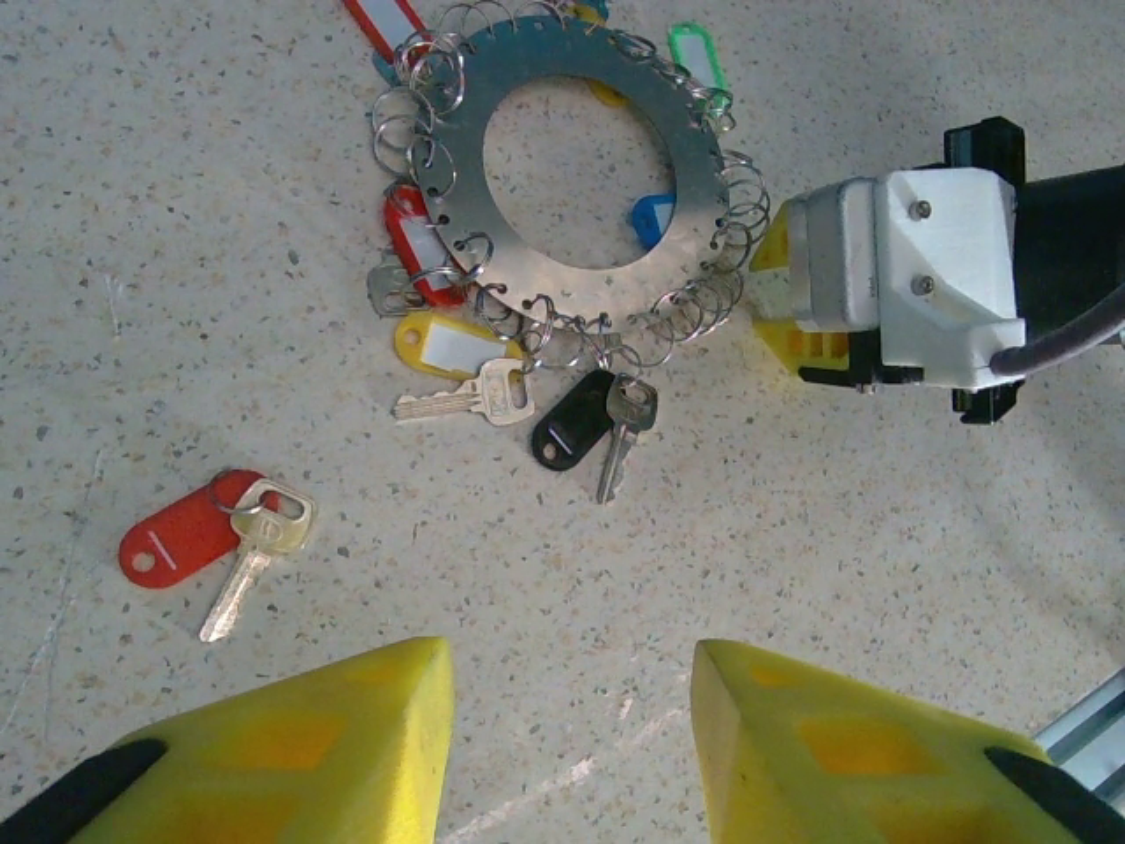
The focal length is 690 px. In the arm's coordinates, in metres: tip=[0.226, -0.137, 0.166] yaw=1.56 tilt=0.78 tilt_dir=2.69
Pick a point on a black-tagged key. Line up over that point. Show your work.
Black-tagged key: pixel (572, 424)
Going straight down, the gripper lands at: (397, 613)
Offset right in the image ≈ 0.062 m
Offset up in the image ≈ 0.070 m
Image right, in the arm's axes = (cos(yaw), sin(yaw)) = (cos(1.56), sin(1.56)) = (0.011, 1.000)
Image up, in the arm's axes = (-sin(yaw), cos(yaw)) = (-1.000, 0.011)
Move = offset right × image right + offset up × image up = 0.062 × (0.011, 1.000) + 0.070 × (-1.000, 0.011) = (-0.069, 0.063) m
Goal = tip + move = (0.226, -0.137) + (-0.069, 0.063) = (0.157, -0.074) m
Distance to move = √((-0.069)² + 0.063²) = 0.093 m
Lined up before moving (within 0.02 m)? 0.093 ≥ 0.02, so no
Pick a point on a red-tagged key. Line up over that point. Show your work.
Red-tagged key: pixel (203, 540)
Going straight down, the gripper lands at: (397, 613)
Offset right in the image ≈ -0.062 m
Offset up in the image ≈ 0.022 m
Image right, in the arm's axes = (cos(yaw), sin(yaw)) = (cos(1.56), sin(1.56)) = (0.011, 1.000)
Image up, in the arm's axes = (-sin(yaw), cos(yaw)) = (-1.000, 0.011)
Move = offset right × image right + offset up × image up = -0.062 × (0.011, 1.000) + 0.022 × (-1.000, 0.011) = (-0.023, -0.062) m
Goal = tip + move = (0.226, -0.137) + (-0.023, -0.062) = (0.203, -0.199) m
Distance to move = √((-0.023)² + (-0.062)²) = 0.066 m
Lined up before moving (within 0.02 m)? 0.066 ≥ 0.02, so no
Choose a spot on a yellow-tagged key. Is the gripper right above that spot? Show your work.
Yellow-tagged key: pixel (449, 345)
Going straight down, the gripper lands at: (397, 613)
Offset right in the image ≈ 0.013 m
Offset up in the image ≈ 0.096 m
Image right, in the arm's axes = (cos(yaw), sin(yaw)) = (cos(1.56), sin(1.56)) = (0.011, 1.000)
Image up, in the arm's axes = (-sin(yaw), cos(yaw)) = (-1.000, 0.011)
Move = offset right × image right + offset up × image up = 0.013 × (0.011, 1.000) + 0.096 × (-1.000, 0.011) = (-0.096, 0.014) m
Goal = tip + move = (0.226, -0.137) + (-0.096, 0.014) = (0.130, -0.123) m
Distance to move = √((-0.096)² + 0.014²) = 0.097 m
Lined up (within 0.02 m)? 0.097 ≥ 0.02, so no
